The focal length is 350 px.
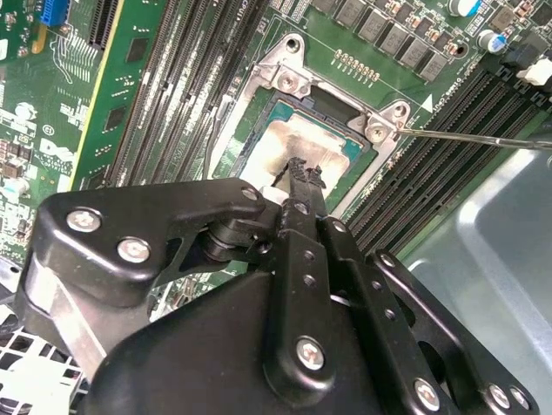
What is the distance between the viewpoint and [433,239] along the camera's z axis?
19.4cm

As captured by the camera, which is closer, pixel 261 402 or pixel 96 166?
pixel 261 402

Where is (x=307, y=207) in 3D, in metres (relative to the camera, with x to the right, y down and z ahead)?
(0.012, 0.000, 0.128)

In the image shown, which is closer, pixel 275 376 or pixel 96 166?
pixel 275 376

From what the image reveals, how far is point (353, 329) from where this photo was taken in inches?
3.31

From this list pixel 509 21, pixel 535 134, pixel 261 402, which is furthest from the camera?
pixel 535 134

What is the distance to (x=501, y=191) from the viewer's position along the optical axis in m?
0.172

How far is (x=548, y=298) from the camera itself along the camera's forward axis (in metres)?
0.132

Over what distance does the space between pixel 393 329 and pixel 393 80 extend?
10.9 cm

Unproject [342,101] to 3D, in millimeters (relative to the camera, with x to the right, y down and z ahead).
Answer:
(29, -46, 149)

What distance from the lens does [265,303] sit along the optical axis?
0.077m

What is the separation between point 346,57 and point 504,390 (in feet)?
0.409

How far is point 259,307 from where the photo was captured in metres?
0.075

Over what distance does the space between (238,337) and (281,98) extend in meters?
0.110

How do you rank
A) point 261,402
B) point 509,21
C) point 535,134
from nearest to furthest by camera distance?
point 261,402 → point 509,21 → point 535,134

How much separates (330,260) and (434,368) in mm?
41

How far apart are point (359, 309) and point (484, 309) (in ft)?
0.320

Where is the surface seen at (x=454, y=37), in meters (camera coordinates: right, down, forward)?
(0.072, -0.068, 0.138)

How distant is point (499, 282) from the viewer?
0.496 ft

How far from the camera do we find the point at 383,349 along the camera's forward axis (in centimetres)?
7.3

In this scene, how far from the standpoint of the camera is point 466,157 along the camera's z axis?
16.7 centimetres

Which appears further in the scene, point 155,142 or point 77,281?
point 155,142
